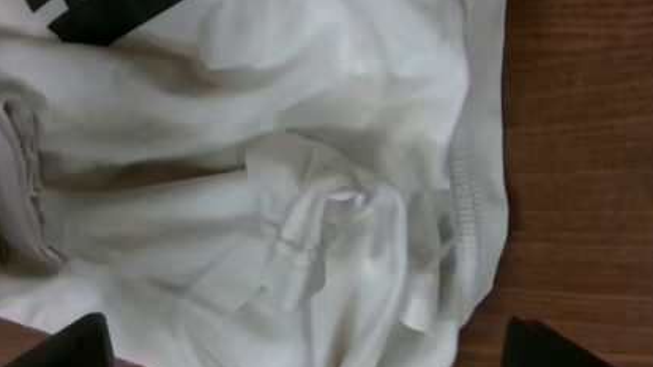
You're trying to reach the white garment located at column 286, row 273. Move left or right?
left

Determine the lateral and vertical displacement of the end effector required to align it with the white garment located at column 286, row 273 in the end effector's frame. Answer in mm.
left 13 and down 56

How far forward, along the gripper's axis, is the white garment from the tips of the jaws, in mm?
92

